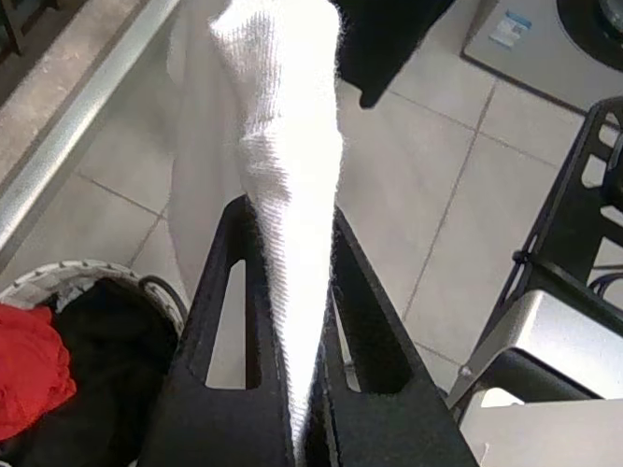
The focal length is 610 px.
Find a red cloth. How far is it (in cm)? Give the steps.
Pixel: (15, 384)
Edges: (12, 436), (23, 309)
Apparent span = sqrt((23 - 12)**2 + (436 - 309)**2) = 127 px
True span ~ 18.7 cm
Distance from the camera = focal length * true span / apparent span = 610 * 18.7 / 127 = 89.8 cm
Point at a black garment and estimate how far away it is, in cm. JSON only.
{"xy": [77, 447], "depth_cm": 91.2}
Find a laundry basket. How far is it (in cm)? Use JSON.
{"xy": [61, 279], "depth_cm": 102.0}
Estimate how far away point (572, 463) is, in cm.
29.5
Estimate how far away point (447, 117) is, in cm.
154.9
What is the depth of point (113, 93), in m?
1.450
